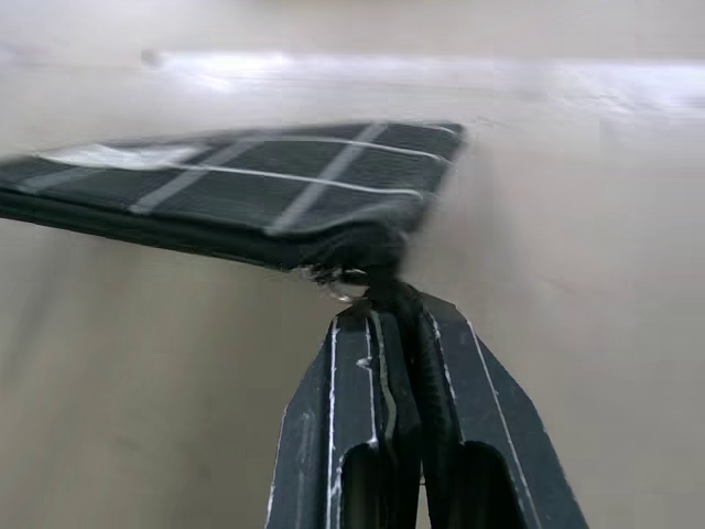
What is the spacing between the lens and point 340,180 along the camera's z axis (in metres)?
0.125

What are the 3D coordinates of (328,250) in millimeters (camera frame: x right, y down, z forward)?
(-4, -3, 89)

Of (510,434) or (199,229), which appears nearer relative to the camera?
(510,434)

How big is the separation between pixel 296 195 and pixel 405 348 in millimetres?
55

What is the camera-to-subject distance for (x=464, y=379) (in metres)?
0.064

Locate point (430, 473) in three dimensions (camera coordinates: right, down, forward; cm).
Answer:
(1.2, 3.0, 6.2)

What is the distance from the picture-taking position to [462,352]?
2.68 inches

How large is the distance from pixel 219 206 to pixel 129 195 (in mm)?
29

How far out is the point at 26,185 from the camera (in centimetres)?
11.7

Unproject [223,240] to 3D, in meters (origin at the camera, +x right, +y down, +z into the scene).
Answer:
(-0.026, -0.005, 0.092)

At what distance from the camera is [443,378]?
0.211ft

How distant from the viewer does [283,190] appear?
0.115 m

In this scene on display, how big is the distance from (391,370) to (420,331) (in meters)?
0.010

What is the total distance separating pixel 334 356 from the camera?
0.069 metres

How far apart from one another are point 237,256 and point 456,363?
51 millimetres

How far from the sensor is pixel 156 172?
13.0cm

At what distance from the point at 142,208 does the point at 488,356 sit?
0.083 m

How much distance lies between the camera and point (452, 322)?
0.245ft
